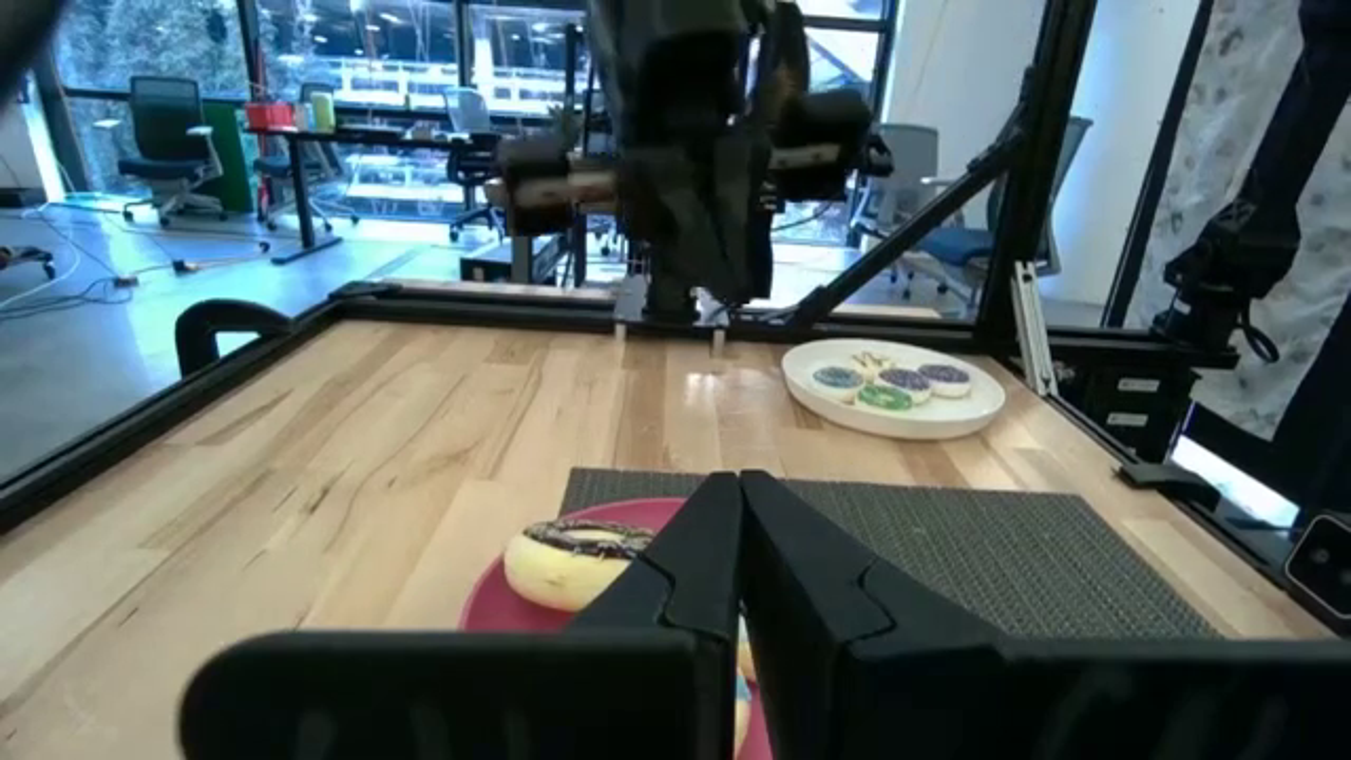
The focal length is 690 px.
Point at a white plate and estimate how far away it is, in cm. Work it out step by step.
Position in the image: (944, 419)
Edges: (785, 372), (999, 407)
Size in the image = sqrt((999 - 785)^2 + (407 - 372)^2) = 217 px
Actual size: about 18.6 cm
Distance from the camera = focal length * actual size / size in the image = 690 * 18.6 / 217 = 59.1 cm
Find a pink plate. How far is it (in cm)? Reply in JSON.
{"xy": [499, 611], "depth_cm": 31.1}
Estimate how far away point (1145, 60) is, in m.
3.543
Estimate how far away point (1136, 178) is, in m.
3.651
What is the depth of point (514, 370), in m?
0.639
